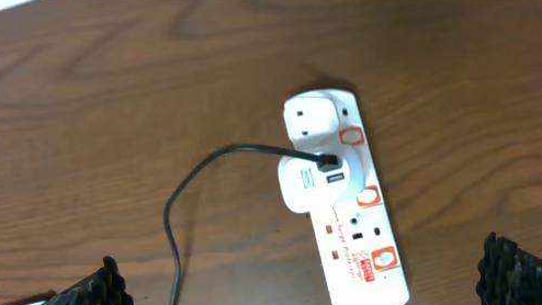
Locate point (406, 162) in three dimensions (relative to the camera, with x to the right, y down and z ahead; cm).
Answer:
(12.8, 1.0, 32.8)

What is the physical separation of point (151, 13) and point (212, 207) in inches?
9.13

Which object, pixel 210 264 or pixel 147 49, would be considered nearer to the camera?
pixel 210 264

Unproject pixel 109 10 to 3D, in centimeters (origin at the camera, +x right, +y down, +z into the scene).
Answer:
(-18.8, -16.5, 42.4)

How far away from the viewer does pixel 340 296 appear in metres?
0.298

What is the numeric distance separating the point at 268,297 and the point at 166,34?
30.0 centimetres

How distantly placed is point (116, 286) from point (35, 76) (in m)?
0.429

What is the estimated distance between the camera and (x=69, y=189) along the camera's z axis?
0.398 m

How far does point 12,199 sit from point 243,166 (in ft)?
0.879

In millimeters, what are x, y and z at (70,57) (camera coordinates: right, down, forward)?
(-232, -110, 425)

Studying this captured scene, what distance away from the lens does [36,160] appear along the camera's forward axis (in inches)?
16.22

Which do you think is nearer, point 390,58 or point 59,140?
point 390,58

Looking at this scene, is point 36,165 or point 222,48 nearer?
point 222,48

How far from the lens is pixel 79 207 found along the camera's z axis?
15.41 inches

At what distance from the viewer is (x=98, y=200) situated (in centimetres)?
38.8

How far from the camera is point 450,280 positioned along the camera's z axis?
12.00 inches

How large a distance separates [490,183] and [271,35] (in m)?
0.259

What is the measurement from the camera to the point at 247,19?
38.6 centimetres

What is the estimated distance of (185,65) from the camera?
1.286ft

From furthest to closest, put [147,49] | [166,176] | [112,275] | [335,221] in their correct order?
[147,49], [166,176], [335,221], [112,275]

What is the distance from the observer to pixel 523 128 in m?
0.312

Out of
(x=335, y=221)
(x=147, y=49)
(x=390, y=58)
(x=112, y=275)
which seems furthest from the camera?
(x=147, y=49)

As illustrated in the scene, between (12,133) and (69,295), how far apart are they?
0.433 meters
